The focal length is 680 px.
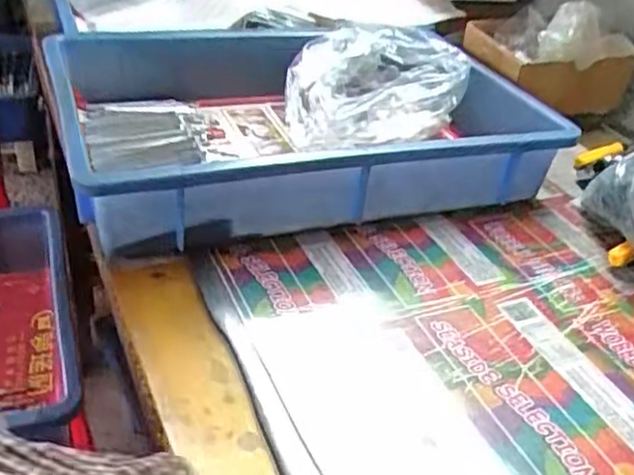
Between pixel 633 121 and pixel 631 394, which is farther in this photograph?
pixel 633 121

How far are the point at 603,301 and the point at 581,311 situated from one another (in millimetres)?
26

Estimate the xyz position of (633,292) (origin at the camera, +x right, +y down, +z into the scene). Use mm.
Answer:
(255, 44, 546)

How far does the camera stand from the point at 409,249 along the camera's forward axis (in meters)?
0.56

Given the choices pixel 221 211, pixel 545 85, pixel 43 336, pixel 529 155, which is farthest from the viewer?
pixel 545 85

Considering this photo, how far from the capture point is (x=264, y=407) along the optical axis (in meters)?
0.41

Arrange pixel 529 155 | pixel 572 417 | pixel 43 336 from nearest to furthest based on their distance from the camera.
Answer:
pixel 572 417, pixel 529 155, pixel 43 336

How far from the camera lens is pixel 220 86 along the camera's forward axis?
0.74 meters

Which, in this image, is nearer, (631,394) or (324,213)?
(631,394)

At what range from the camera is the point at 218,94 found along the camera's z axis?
2.443 feet

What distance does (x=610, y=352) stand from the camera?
483mm

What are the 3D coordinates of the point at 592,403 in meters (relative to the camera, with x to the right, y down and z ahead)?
(0.179, 0.108, 0.439)

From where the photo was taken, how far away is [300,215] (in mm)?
546

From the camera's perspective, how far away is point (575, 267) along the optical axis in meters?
0.56

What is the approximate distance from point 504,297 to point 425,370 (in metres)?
0.11

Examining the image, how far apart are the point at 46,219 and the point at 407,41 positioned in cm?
42.5

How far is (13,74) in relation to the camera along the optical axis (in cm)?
102.8

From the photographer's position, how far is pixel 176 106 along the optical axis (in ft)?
2.28

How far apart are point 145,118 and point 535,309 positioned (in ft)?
1.34

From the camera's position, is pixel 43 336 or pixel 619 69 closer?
pixel 43 336

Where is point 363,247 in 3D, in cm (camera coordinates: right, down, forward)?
(3.9, 0.8, 56.0)

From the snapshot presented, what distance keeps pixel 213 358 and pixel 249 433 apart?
6.3 centimetres

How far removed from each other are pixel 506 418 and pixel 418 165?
214 mm
